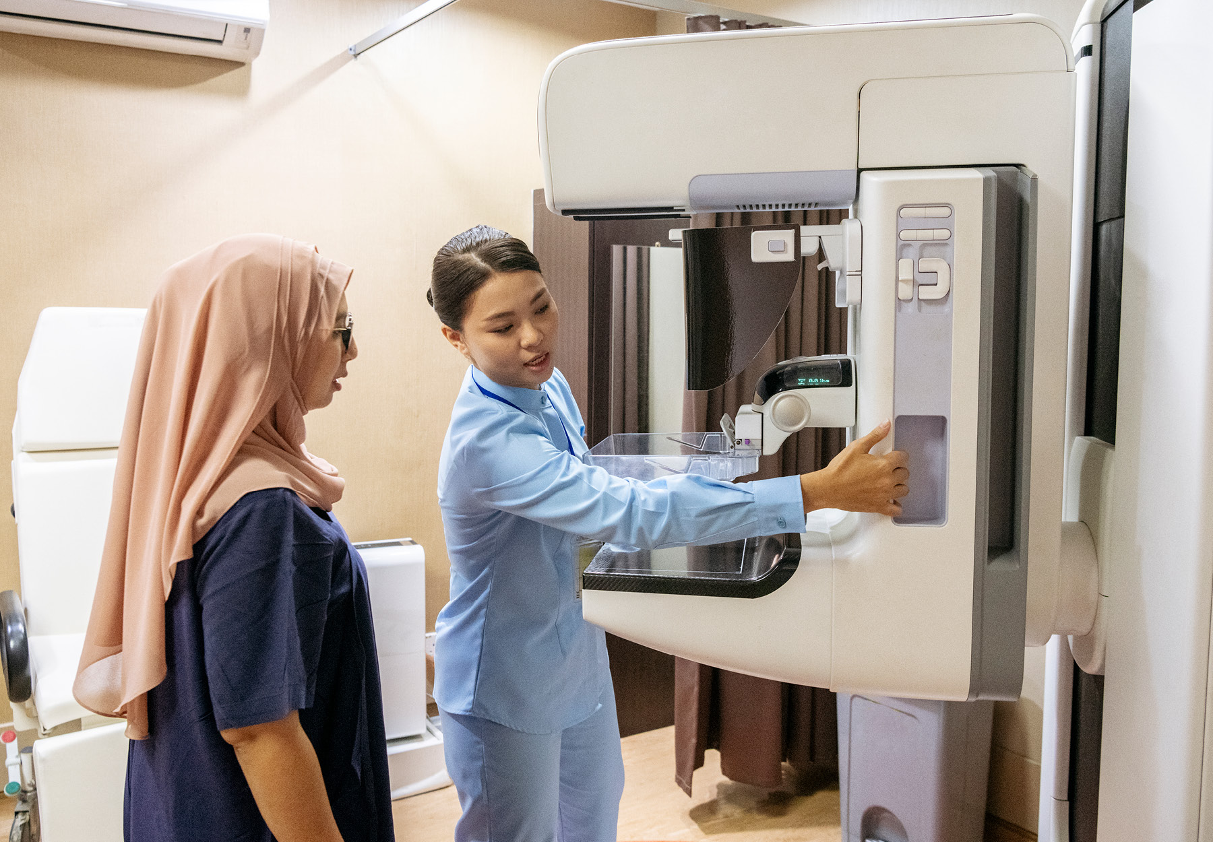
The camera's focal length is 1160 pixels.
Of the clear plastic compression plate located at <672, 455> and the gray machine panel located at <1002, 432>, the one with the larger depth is the clear plastic compression plate.
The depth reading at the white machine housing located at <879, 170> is 1.46 m.
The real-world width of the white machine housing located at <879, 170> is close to 0.85 m.
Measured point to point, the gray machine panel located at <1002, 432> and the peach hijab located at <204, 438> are 1.03 m apart.
